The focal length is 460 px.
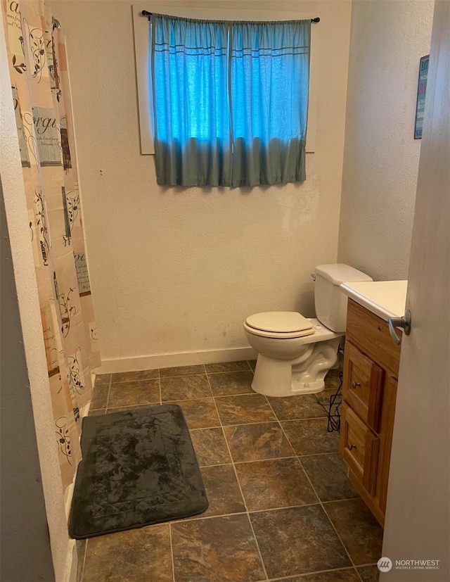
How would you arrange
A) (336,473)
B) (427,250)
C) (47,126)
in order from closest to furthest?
(427,250) → (47,126) → (336,473)

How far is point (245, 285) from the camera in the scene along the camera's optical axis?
3.11 m

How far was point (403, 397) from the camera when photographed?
3.66 ft

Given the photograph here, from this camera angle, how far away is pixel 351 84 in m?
2.80

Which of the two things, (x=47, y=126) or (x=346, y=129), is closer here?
(x=47, y=126)

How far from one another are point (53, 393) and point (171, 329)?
1.62 m

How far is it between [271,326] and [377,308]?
1.13 metres

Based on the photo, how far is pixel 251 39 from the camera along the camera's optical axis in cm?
266

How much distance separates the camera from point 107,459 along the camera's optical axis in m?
2.12

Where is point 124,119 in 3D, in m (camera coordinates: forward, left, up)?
(2.70, 0.59, 1.01)

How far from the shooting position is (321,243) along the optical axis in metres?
3.12

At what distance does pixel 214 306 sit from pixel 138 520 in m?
1.57

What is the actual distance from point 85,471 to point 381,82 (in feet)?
8.05

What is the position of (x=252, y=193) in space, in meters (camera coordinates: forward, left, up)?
(2.95, -0.17, 0.62)

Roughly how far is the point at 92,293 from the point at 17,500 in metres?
1.87

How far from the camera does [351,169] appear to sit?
2871mm

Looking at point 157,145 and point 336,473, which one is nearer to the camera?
point 336,473

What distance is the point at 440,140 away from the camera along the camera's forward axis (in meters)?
0.91

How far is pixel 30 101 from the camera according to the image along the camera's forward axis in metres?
1.48

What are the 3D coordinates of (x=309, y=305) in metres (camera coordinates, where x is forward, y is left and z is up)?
(3.24, -0.60, -0.10)

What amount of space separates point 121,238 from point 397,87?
5.78 feet

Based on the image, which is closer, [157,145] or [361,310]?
[361,310]

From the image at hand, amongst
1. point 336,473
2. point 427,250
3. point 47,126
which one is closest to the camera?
point 427,250
